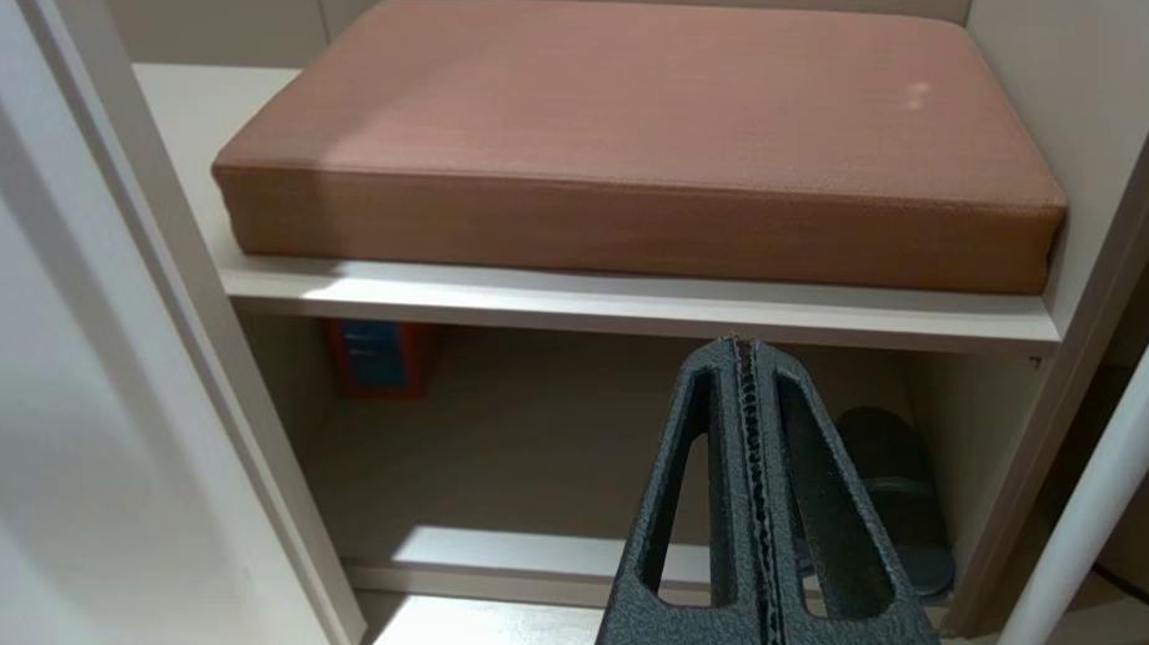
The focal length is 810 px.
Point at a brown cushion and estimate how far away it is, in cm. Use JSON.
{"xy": [633, 131], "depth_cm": 67.2}
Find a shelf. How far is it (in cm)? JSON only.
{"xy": [633, 312], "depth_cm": 64.5}
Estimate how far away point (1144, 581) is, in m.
0.921
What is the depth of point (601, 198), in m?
0.632
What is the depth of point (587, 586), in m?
0.908
